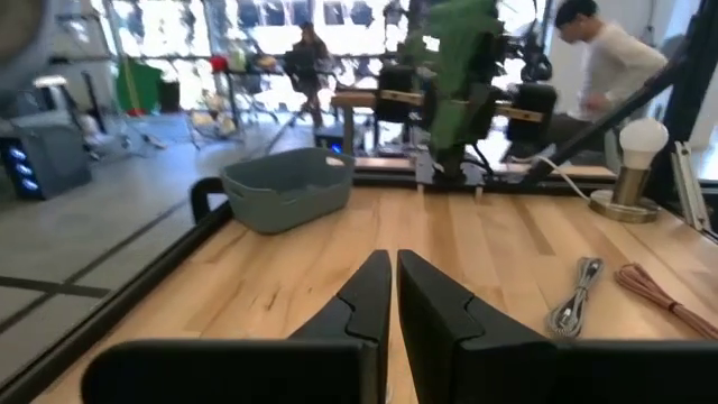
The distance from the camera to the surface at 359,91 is 2.00 m.
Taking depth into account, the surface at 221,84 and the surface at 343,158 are 3.70 m apart.
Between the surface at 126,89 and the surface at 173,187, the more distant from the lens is the surface at 126,89.
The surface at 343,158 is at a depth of 0.66 m.
